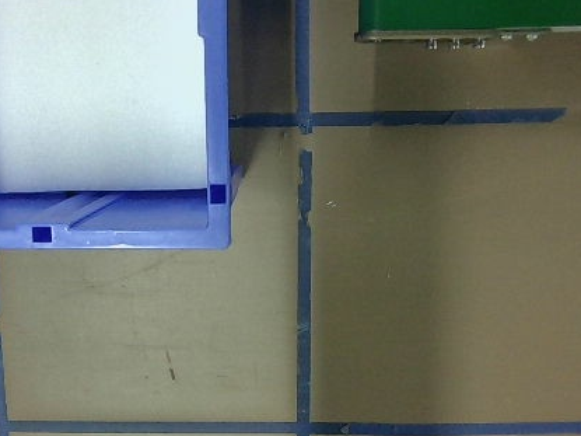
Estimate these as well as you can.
Query: At what distance from the camera does point x=373, y=51 appear, in centimeters? Just the number.
Result: 46.2
Query: If you stretched a string from point x=437, y=153 straight to point x=104, y=268, how long would it be, in centimeters? Just the number.
Result: 26.0
Query: distance point x=129, y=317 and point x=373, y=51
Use centimeters. Just the number.
Result: 26.6
Query: quick q: point x=405, y=91 under 75 cm from the cam?
Result: Yes
Query: How much distance separates the camera from point x=312, y=328, in centimeters? Just the number.
Result: 49.3
Query: Please estimate how far point x=55, y=352 lies from point x=405, y=91. Use centimeters. Just the number.
Result: 32.9
